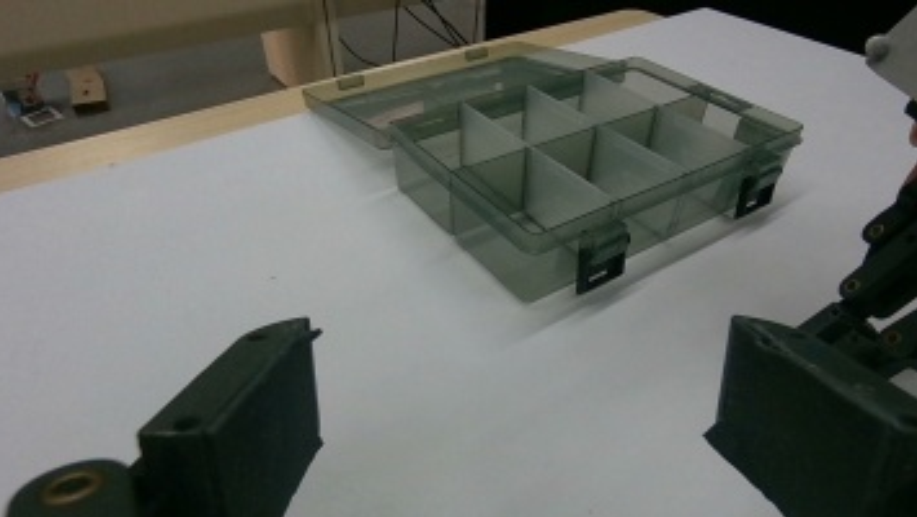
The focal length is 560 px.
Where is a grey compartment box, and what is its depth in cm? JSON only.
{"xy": [582, 187], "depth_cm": 26.4}
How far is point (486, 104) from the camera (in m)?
0.336
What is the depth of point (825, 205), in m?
0.333
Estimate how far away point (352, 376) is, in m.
0.229
